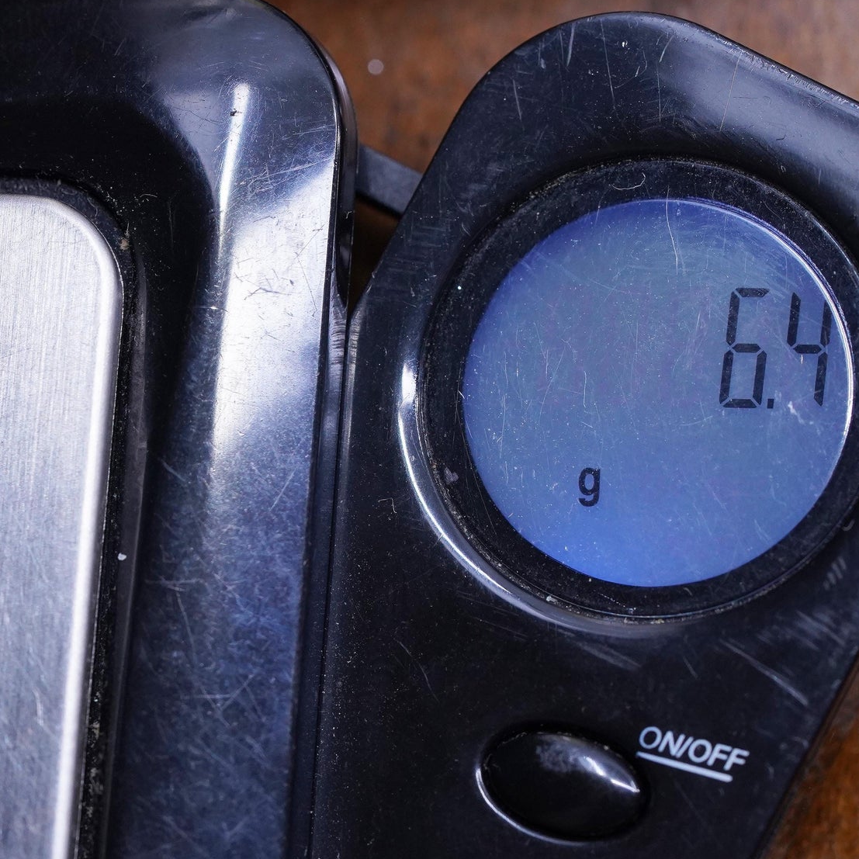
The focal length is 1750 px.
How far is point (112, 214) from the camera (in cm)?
13.3
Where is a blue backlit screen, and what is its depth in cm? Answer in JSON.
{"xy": [658, 391], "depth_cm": 12.4}
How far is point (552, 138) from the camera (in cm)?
12.9
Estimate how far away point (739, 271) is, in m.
0.124
